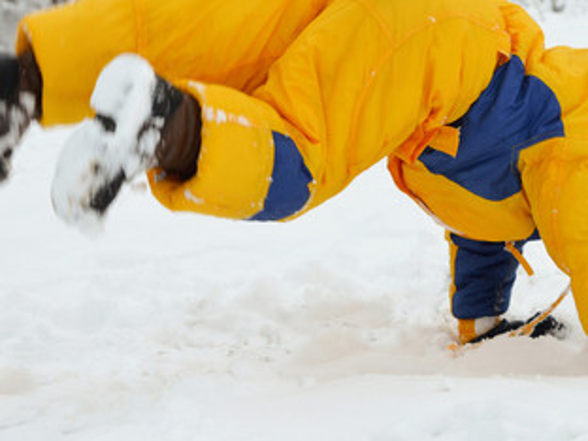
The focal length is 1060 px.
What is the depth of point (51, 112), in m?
1.521
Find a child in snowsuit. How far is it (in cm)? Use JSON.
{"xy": [357, 102], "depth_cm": 151.2}
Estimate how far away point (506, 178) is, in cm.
176.3
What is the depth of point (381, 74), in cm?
152.1
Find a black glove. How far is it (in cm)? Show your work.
Pixel: (515, 325)
Opposite edges: (470, 342), (562, 325)
Apparent size = √((562 − 470)² + (342 − 325)²) = 94 px
Actual size ≈ 17.7 cm
Distance from the camera = focal length × actual size / apparent size = 1060 × 17.7 / 94 = 199.6 cm
